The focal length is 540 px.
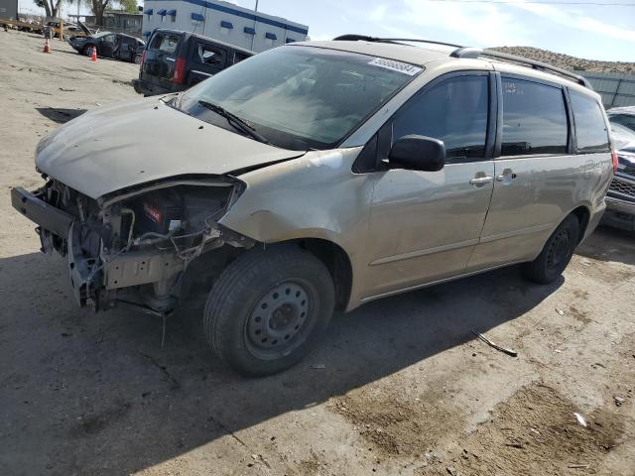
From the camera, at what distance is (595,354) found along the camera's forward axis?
13.7 ft

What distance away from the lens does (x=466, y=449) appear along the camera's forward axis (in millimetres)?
2859

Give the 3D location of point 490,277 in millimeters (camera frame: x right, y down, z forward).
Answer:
(1724, 390, 5328)

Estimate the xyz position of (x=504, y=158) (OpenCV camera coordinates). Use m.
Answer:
(1.36, -0.58, 3.89)

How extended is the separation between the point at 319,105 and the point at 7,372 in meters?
2.33

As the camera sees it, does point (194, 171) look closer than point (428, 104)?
Yes

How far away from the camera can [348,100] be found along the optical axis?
131 inches

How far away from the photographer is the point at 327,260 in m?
3.28

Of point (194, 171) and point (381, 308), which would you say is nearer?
point (194, 171)

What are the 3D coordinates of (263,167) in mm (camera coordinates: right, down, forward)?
(-279, -366, 2764)

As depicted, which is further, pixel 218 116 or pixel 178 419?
pixel 218 116

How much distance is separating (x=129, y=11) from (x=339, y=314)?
7585 centimetres

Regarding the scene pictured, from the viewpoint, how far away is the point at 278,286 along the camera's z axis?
295 cm

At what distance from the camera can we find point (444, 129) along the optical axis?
3.49 metres

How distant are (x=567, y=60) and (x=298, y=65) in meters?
37.4

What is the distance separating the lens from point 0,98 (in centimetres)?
1009

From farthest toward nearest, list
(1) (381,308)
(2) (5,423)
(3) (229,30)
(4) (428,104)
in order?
(3) (229,30), (1) (381,308), (4) (428,104), (2) (5,423)

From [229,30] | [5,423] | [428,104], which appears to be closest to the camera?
[5,423]

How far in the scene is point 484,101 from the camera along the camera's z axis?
12.3 ft

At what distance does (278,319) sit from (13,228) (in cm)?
280

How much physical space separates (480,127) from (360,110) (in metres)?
1.00

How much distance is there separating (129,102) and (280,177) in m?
1.86

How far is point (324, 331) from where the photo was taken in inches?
142
